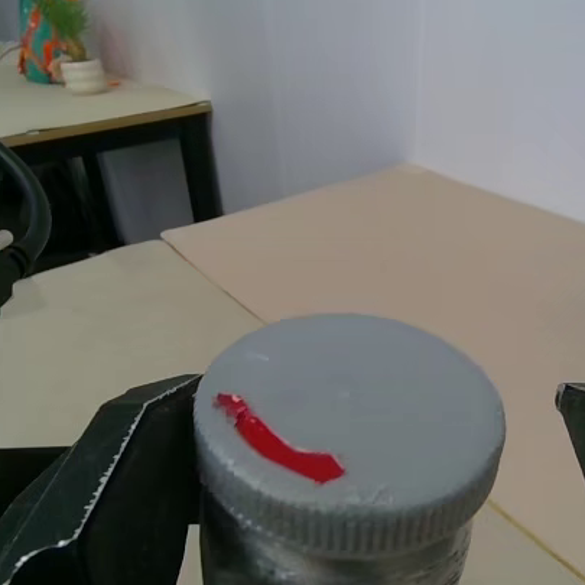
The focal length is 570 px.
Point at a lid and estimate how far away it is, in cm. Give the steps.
Position in the image: (350, 428)
Edges: (195, 434), (504, 434)
Apparent size = 504 - 195 = 309 px
Real size ≈ 4.3 cm
Distance = focal length × real size / apparent size = 570 × 4.3 / 309 = 7.9 cm
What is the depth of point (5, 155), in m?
0.16
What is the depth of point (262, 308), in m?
0.49
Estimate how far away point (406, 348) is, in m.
0.09
